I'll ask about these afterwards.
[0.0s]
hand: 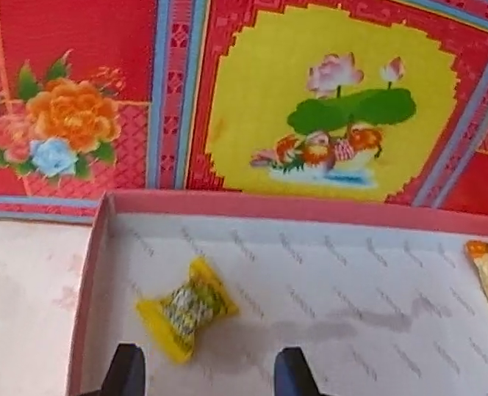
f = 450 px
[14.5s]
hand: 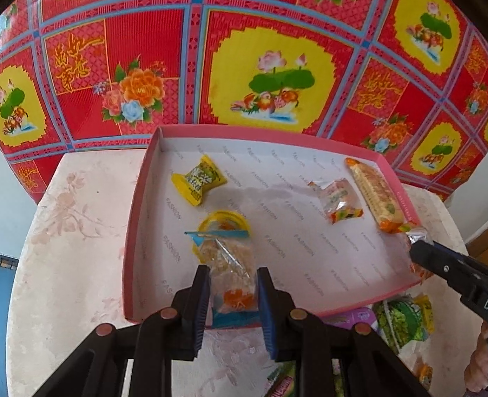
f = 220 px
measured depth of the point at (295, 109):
20 cm
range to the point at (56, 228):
13 cm
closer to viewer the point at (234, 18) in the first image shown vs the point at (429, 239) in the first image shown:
the point at (234, 18) in the first image shown
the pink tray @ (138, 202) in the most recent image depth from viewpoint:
14 cm
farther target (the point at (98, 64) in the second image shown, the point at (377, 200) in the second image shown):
the point at (377, 200) in the second image shown
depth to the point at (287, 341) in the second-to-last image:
21 cm
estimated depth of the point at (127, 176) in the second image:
18 cm
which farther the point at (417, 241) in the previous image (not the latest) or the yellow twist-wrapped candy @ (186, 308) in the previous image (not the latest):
the point at (417, 241) in the previous image (not the latest)
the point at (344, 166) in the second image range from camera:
25 cm
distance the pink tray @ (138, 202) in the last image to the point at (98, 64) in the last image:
13 cm
